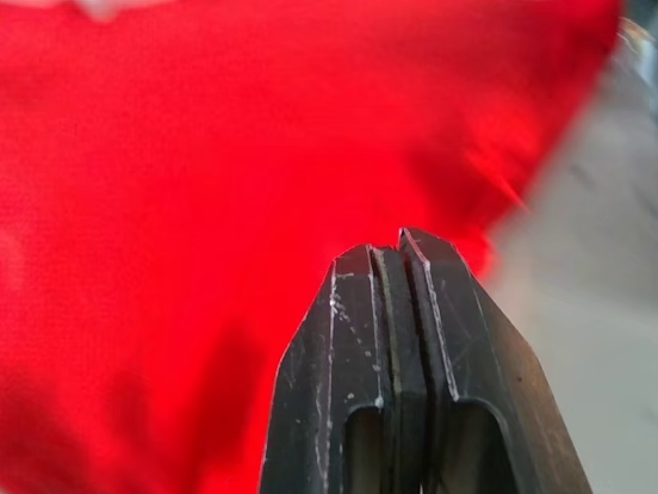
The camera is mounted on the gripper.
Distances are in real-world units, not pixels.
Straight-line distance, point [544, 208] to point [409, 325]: 17.8cm.
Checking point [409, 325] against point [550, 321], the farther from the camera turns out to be point [550, 321].
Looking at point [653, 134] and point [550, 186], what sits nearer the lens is point [550, 186].
